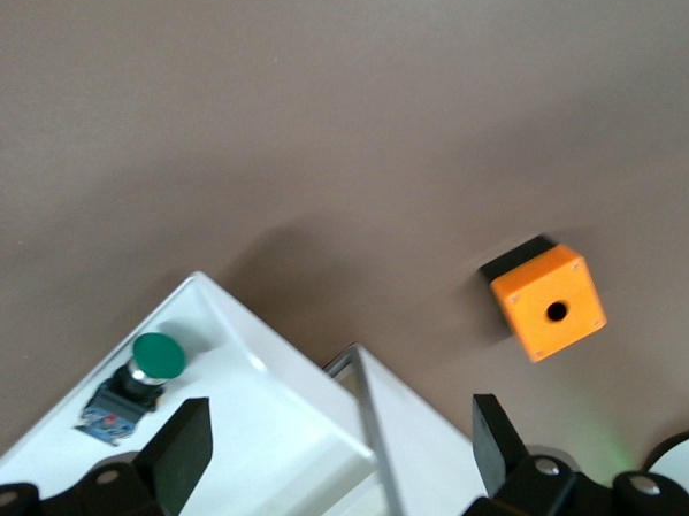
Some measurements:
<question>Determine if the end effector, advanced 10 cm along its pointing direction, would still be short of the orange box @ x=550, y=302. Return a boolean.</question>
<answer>True</answer>
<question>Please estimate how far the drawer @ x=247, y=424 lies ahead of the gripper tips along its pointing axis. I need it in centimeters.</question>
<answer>Roughly 17.7 cm ahead of the tips.</answer>
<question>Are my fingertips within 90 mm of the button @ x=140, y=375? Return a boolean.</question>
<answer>False</answer>
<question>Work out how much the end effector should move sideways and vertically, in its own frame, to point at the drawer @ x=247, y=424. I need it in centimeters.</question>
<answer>It's 8.5 cm left and 10.6 cm down.</answer>
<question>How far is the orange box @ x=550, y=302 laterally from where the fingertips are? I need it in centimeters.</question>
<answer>Just about 16.5 cm right.</answer>
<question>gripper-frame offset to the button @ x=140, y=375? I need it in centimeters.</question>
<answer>It's 13.6 cm left, 4.0 cm down and 11.9 cm forward in the gripper's frame.</answer>
